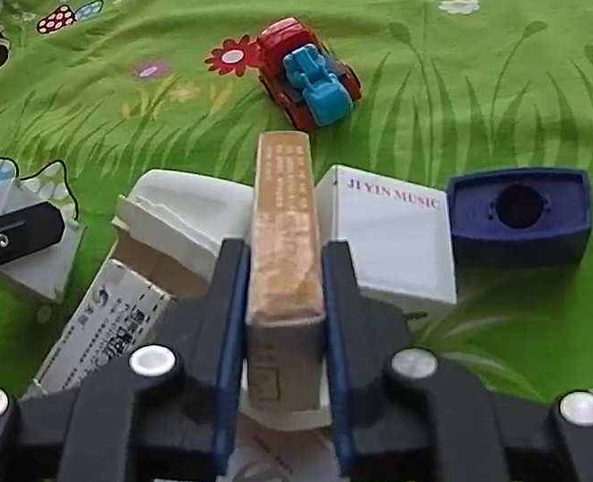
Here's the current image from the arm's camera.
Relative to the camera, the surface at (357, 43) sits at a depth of 270 millimetres.
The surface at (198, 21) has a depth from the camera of 324 millimetres.
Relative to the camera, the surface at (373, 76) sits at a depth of 257 millimetres.
